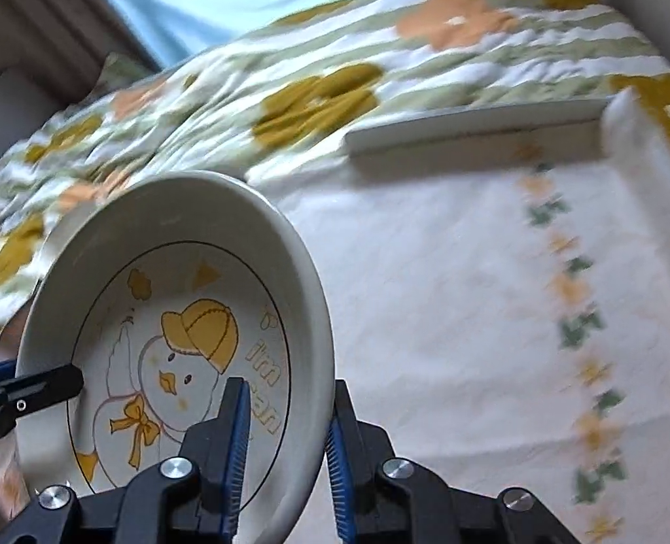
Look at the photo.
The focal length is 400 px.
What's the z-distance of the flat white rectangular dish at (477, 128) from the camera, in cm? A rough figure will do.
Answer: Estimated at 32 cm.
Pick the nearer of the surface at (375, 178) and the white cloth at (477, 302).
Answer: That would be the white cloth at (477, 302).
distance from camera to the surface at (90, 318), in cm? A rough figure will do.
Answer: Somewhere near 18 cm.
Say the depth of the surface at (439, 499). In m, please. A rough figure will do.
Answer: It's about 0.07 m away.
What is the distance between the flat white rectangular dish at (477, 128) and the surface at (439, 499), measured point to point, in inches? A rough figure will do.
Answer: 13 in or so.
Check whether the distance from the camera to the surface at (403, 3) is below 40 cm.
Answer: No
